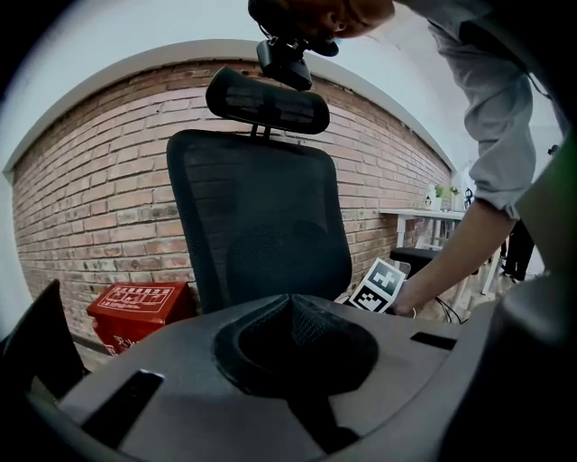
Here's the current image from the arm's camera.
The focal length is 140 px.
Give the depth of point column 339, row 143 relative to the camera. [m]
approximately 0.58 m
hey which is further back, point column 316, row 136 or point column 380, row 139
point column 380, row 139
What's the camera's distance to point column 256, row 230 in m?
approximately 0.32 m
